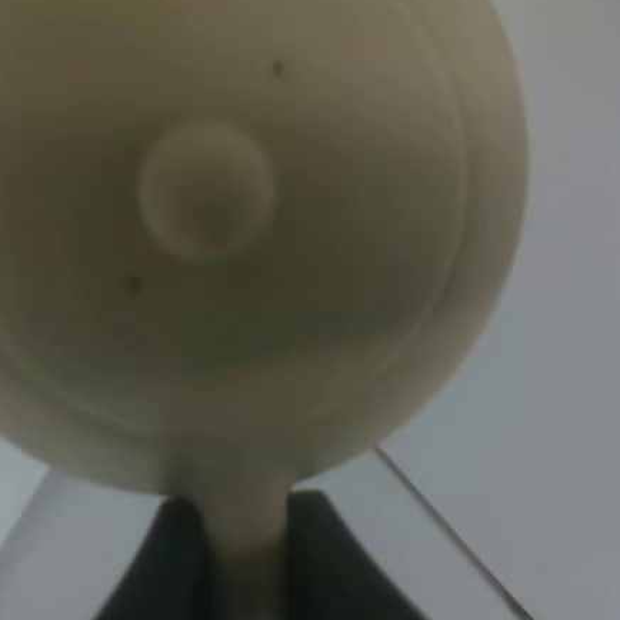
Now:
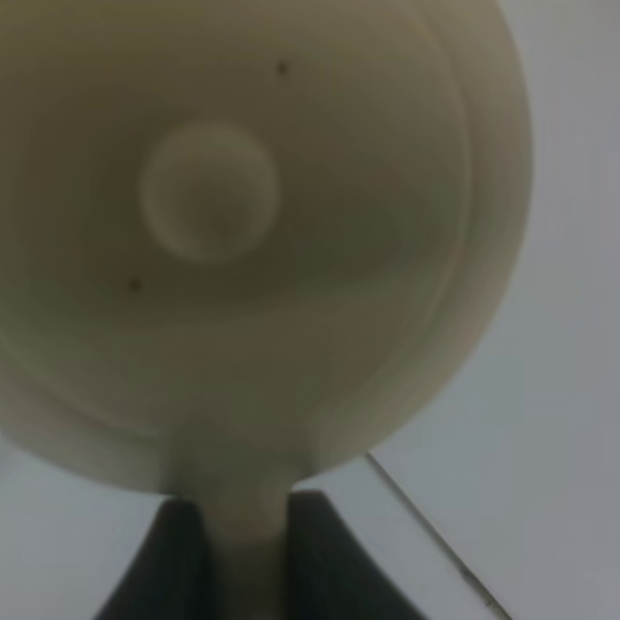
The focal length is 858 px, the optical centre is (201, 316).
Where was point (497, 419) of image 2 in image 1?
[539, 447]
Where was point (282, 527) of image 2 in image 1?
on the gripper
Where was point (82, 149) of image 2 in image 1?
[119, 189]
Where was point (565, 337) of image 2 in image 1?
[604, 364]
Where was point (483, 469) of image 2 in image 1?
[527, 498]
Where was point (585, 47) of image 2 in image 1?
[610, 78]
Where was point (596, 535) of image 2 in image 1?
out of view
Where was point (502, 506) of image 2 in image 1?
[547, 535]
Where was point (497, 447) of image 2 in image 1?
[541, 476]
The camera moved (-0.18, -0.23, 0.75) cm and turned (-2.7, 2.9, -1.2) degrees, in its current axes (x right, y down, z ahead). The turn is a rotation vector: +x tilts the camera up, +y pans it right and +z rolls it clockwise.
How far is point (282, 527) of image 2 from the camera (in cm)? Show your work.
Same point in image 1: it moves with the camera, so can't triangulate
Estimated depth ≈ 10.8 cm
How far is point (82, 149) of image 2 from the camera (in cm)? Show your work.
Same point in image 1: (119, 189)
Lens distortion: small
Without the rotation = (119, 189) rotated by (2.7, -2.9, 1.2) degrees = (77, 144)
Disparity in x = 77 - 82 = -5 px, too small to triangulate
Estimated depth ≈ 15.0 cm
